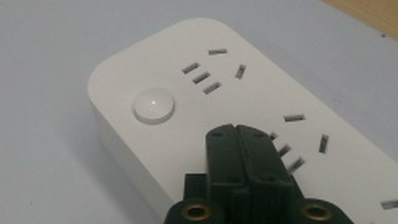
Determine whether the round button @ (x=152, y=106) is narrower than 1 inch. Yes.
How far does the camera sit from the round button @ (x=152, y=106) (inches)? Digits only. 5
